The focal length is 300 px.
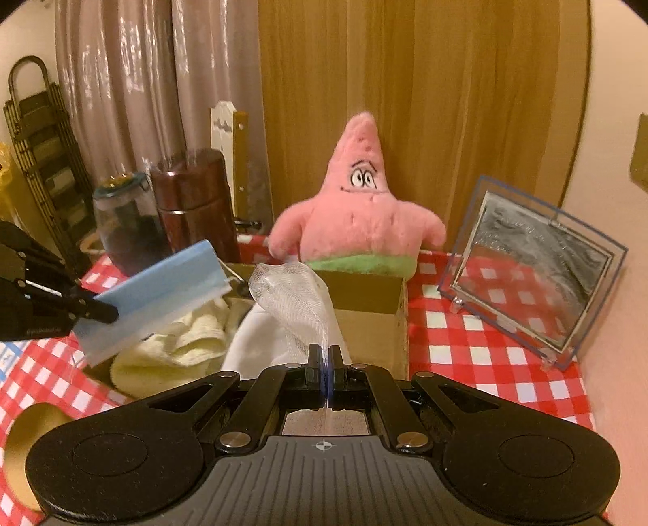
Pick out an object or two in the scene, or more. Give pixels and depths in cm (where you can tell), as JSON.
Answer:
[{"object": "box", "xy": [373, 320], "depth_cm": 37.7}, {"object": "red checked tablecloth", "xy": [486, 356], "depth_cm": 32.3}, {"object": "white mesh net", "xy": [294, 299]}]

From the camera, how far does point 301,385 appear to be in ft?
0.309

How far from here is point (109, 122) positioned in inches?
47.48

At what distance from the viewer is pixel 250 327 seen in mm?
260

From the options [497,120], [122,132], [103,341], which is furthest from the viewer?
[122,132]

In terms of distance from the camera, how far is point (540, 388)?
0.278m

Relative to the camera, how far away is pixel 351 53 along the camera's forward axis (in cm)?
32.1

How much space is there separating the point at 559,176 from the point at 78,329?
2.113 ft

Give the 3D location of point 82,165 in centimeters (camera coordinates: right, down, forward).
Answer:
(-164.5, -78.0, 145.9)

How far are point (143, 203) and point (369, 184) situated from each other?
35.2 centimetres

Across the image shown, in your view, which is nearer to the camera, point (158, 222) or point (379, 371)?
point (379, 371)

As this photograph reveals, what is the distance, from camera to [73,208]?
4.932ft

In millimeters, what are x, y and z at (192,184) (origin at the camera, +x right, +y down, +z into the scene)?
(-167, -121, 344)

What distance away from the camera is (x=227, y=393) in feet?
0.250

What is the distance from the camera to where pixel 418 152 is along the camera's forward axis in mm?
396

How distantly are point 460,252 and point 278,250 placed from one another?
236 millimetres

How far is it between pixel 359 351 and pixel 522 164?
0.366m

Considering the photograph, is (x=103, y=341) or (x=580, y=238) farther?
(x=580, y=238)
